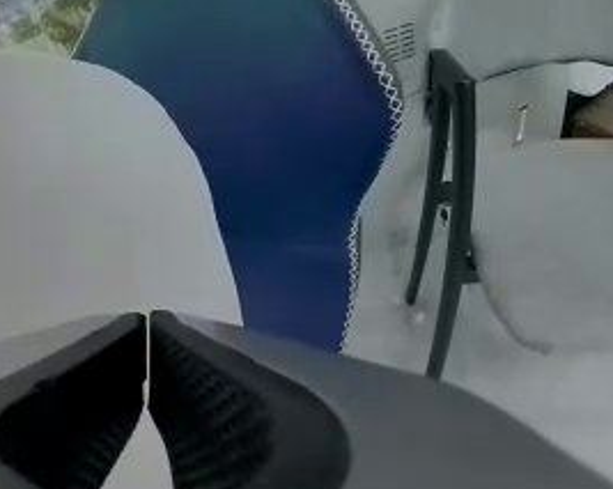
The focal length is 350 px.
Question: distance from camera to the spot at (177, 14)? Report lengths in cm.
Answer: 33 cm.

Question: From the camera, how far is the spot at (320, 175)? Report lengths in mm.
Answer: 398 mm.

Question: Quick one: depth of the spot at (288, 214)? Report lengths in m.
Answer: 0.45 m.

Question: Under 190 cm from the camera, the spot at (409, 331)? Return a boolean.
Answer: True

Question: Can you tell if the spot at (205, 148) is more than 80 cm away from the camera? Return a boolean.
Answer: False

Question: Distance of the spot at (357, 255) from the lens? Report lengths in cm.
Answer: 48 cm.

